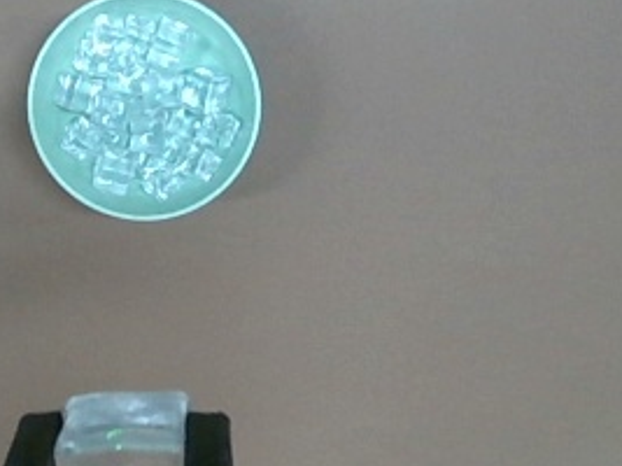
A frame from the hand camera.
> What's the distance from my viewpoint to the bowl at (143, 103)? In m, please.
Around 0.535 metres.
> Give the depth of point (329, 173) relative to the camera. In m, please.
Estimated at 0.583 metres.
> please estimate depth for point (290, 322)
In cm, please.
It's roughly 60.8 centimetres from the lens.
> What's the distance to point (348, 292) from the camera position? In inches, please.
Maybe 23.9 inches.
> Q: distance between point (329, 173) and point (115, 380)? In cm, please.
Roughly 19.8 centimetres.
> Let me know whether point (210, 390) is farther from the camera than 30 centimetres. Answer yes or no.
Yes.
